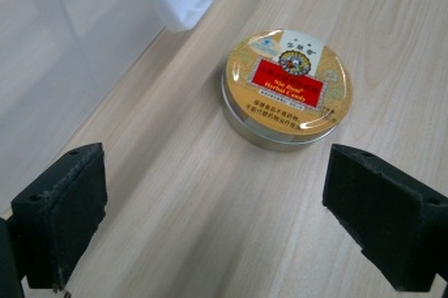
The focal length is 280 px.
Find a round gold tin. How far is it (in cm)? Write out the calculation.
Pixel: (285, 89)
Endpoints: (224, 94), (350, 84)
Span in pixels = √((350 − 224)² + (94 − 84)²) = 126 px
Physical span ≈ 7.0 cm
Depth = focal length × physical span / span in pixels = 280 × 7.0 / 126 = 15.6 cm
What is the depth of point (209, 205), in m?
0.149
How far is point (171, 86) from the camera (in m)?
0.177
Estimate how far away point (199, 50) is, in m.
0.191
